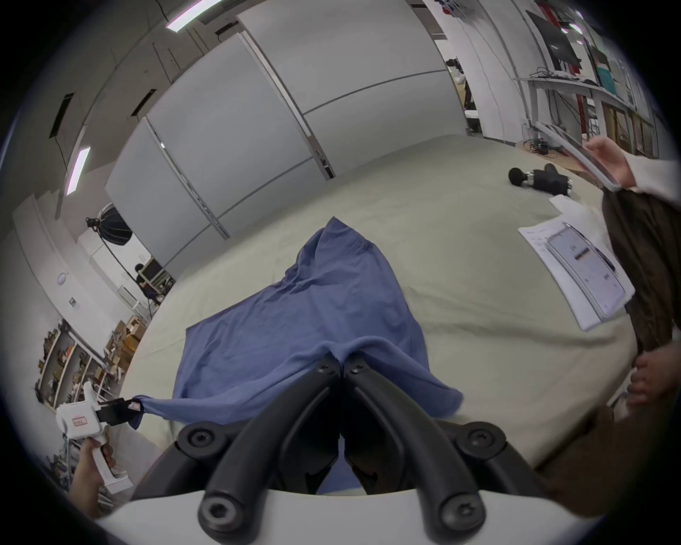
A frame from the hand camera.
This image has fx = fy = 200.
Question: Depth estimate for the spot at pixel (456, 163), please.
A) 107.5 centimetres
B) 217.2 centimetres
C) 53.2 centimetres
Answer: C)

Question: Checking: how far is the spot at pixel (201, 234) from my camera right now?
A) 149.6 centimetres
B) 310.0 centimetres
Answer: A)

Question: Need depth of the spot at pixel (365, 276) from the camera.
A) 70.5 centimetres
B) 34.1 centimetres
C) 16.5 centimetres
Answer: B)

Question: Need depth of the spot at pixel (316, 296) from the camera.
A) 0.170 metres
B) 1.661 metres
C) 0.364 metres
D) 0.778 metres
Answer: C)

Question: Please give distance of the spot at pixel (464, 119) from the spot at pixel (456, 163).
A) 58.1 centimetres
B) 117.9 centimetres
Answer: B)

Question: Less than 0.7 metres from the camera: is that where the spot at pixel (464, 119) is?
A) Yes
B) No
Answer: B)

